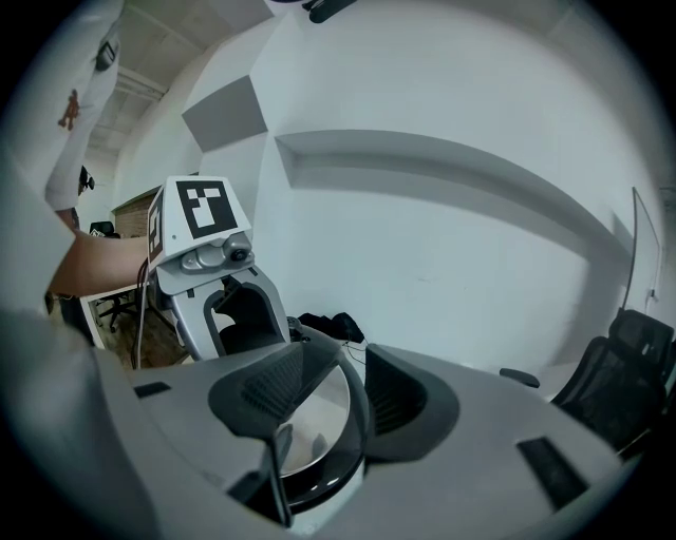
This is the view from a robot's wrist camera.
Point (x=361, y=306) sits 619 mm from the camera.
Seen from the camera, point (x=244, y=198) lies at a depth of 468 mm.
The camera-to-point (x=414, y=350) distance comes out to 590 mm.
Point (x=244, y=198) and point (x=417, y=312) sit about 751 mm from each other.
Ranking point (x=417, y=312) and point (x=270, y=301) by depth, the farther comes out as point (x=417, y=312).
